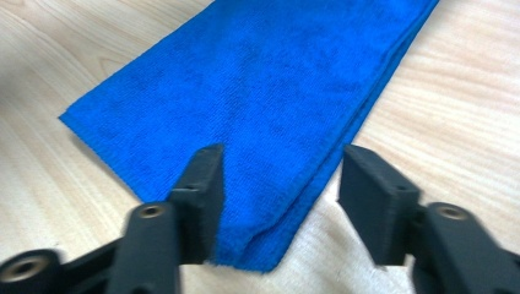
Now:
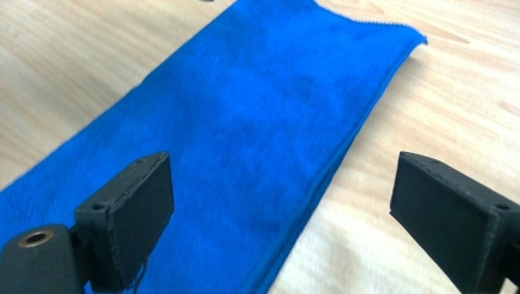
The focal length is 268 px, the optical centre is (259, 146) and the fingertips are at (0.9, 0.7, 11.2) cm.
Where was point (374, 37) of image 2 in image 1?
out of view
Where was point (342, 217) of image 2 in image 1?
[413, 88]
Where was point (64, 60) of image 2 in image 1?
out of view
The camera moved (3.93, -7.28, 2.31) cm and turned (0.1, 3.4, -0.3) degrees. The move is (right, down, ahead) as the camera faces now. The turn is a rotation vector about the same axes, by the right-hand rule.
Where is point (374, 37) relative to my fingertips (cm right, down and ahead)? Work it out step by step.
Same point in image 1: out of view, so can't triangulate
Depth: about 19.7 cm
Right of the camera: about 8.6 cm
Down from the camera: about -8.1 cm
From the fingertips = (right, down, depth) - fingertips = (8.6, -8.1, 19.7) - (0.9, 0.7, 11.2) = (7.7, -8.8, 8.5) cm
Between the fingers? no
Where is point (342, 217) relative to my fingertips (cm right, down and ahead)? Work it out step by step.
Same point in image 1: (413, 88)
Lens distortion: small
Corrected for the turn = (413, 88) rotated by (-0.1, -3.4, 0.3) degrees = (393, 91)
Shift in y = 91 - 217 = -126 px
Pixels from centre = 91 - 146 = -55 px
Depth = (focal length * move down - pixels from centre * move ahead) / shift = (268 * (-7.28) - (-55) * 2.31) / (-126) = (-1951.04 - (-127.05)) / (-126) = -1823.99 / (-126) = 14.5 cm
Right of the camera = (x - centre x) * depth / focal length = (342 - 259) * 14.5 / 268 = 4.5 cm
Down from the camera = (y - centre y) * depth / focal length = (217 - 146) * 14.5 / 268 = 3.8 cm
From the fingertips = (right, down, depth) - fingertips = (4.5, 3.8, 14.5) - (0.9, 0.7, 11.2) = (3.6, 3.1, 3.3) cm
Between the fingers? no
